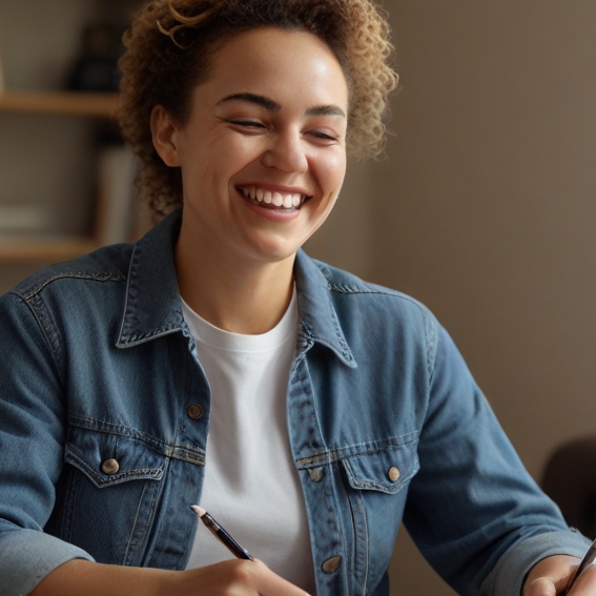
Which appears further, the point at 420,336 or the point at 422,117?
the point at 422,117

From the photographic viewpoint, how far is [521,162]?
10.6 ft

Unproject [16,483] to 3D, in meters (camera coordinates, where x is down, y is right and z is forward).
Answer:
(0.20, -0.30, 1.43)

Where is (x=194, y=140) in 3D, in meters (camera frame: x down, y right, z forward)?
(-0.21, -0.14, 1.76)

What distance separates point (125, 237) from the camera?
347 cm

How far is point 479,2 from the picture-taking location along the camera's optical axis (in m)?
3.39

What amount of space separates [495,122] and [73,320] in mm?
1951

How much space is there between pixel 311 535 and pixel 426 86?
7.18 feet

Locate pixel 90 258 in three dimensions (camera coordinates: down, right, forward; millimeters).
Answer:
(-52, -269, 1729)

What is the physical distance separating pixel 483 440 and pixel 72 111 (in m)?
1.87

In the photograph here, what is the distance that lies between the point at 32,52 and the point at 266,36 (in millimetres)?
2005

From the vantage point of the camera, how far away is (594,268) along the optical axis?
2985 mm

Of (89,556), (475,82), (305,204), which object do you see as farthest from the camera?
(475,82)

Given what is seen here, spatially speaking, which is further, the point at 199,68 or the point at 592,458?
the point at 592,458

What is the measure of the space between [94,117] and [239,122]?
2025 mm

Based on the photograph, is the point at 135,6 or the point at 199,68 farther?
the point at 135,6

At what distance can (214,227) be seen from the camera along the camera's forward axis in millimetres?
1720

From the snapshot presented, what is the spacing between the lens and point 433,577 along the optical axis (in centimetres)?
355

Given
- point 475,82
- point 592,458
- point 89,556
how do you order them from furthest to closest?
point 475,82, point 592,458, point 89,556

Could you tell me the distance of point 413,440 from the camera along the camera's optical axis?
1700 mm

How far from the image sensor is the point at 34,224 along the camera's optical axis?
3.50 metres

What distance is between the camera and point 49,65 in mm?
3612

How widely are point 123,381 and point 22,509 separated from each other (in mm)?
227
